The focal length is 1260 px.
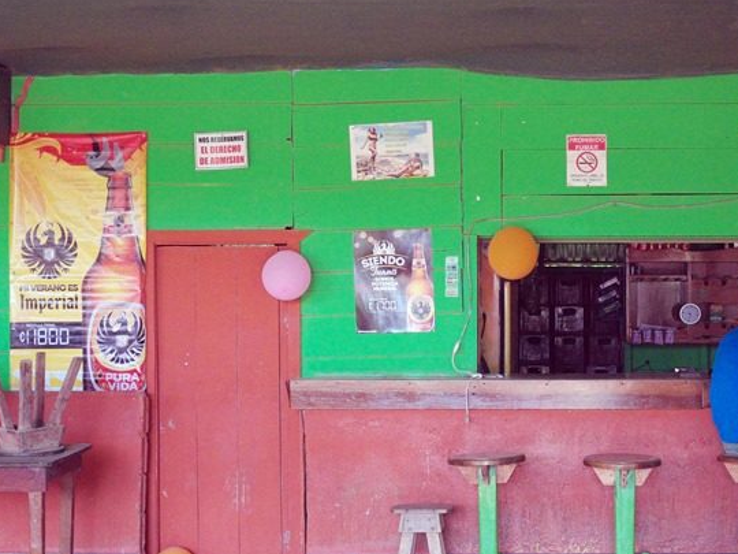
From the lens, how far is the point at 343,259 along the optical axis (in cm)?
765

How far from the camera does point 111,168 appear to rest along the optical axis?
25.7 feet

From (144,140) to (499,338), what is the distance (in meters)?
2.47

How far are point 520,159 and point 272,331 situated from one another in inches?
71.3

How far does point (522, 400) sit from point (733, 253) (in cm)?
426

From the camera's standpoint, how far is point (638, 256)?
1097 centimetres

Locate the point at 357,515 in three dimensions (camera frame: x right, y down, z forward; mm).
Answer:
(-63, 1397, 7533)

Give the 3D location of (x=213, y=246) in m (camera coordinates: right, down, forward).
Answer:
(-0.93, -0.18, 7.76)

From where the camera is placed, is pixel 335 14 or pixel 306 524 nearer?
pixel 335 14

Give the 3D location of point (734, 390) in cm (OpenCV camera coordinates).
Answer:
(200, 62, 679)

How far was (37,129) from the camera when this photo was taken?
25.9ft

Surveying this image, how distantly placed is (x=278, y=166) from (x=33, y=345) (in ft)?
5.99

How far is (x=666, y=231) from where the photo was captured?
742cm

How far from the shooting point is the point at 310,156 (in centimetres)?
771

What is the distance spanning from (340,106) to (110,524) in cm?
284

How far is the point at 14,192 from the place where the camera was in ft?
26.0

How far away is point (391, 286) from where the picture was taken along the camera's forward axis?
761 cm

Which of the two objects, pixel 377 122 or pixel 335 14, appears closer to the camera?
pixel 335 14

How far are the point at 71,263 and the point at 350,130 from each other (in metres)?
1.87

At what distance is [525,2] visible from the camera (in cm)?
605

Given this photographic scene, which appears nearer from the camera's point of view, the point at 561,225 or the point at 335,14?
the point at 335,14
